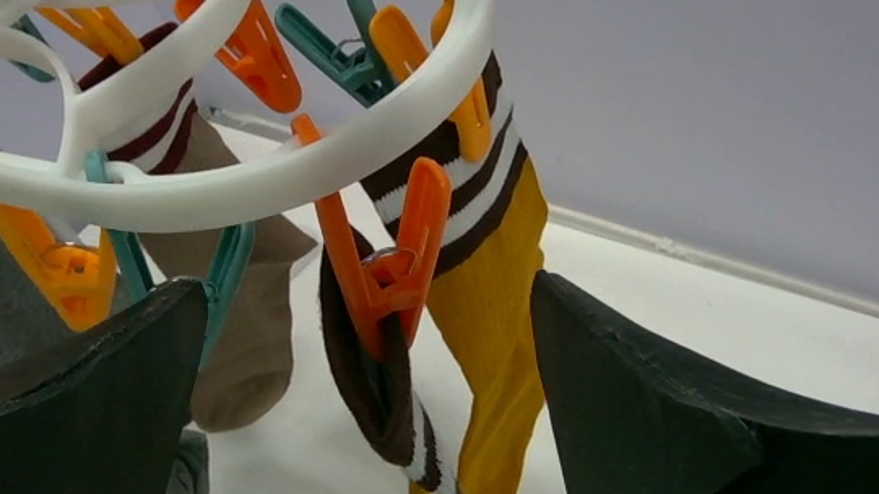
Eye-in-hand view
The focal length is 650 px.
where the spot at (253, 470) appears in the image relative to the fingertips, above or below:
Below.
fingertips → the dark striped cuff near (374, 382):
1.2 inches.
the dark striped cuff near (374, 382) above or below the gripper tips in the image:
Below.
